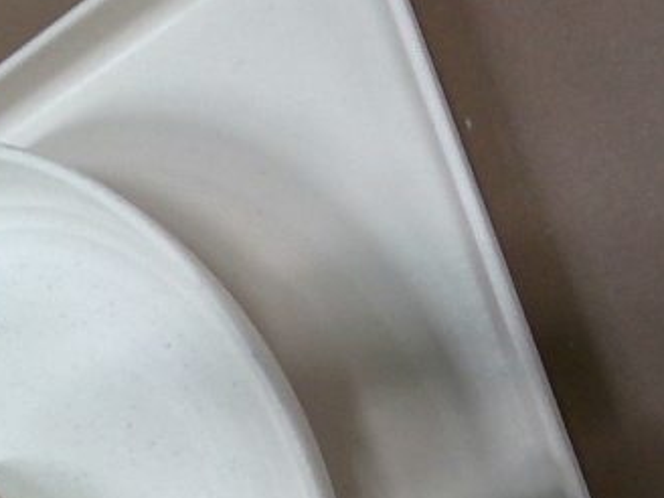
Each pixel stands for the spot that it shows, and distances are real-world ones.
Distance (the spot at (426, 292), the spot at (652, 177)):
5.0 centimetres
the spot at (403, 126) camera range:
16.5 centimetres
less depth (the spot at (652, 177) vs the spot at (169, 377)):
the spot at (652, 177)
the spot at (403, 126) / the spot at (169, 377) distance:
7.6 centimetres
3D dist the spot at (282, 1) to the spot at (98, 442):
11.0 centimetres
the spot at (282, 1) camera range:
17.7 centimetres
